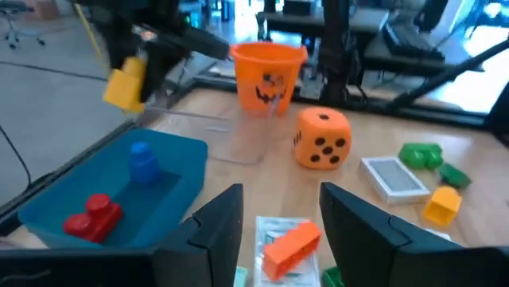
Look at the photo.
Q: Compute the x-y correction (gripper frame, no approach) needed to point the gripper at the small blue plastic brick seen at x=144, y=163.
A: 16.9 centimeters to the left, 9.1 centimeters down.
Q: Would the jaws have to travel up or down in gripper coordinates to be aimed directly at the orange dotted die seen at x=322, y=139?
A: Down.
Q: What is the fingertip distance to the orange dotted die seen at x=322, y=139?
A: About 30.4 centimeters.
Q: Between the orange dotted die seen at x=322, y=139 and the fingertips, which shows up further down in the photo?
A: The fingertips.
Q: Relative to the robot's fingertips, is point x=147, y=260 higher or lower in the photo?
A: Lower.
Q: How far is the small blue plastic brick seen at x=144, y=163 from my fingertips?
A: About 30.3 centimeters.
